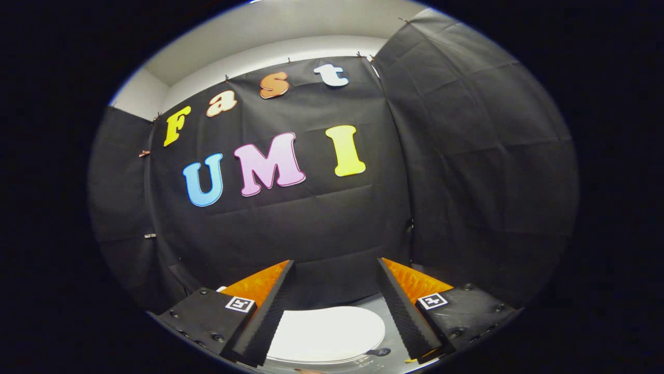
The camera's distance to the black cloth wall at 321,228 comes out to 81 cm.
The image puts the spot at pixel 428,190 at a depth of 76 cm.
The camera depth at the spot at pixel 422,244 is 83 cm.
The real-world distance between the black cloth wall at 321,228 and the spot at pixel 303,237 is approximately 10 cm.
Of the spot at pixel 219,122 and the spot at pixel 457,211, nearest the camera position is the spot at pixel 457,211.
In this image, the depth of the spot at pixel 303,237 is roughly 80 cm.
